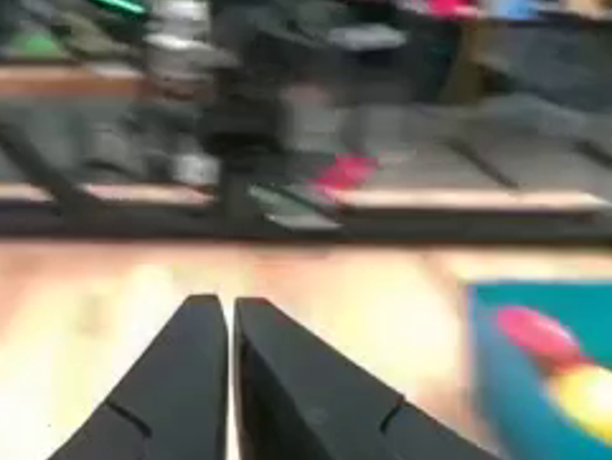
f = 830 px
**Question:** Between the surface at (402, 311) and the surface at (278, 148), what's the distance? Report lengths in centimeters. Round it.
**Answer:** 20

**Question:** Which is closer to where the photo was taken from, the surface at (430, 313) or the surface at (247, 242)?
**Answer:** surface at (430, 313)

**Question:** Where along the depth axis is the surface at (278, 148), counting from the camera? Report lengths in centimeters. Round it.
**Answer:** 75

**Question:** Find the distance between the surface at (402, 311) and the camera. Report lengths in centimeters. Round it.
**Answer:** 64

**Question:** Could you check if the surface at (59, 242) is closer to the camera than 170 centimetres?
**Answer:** yes

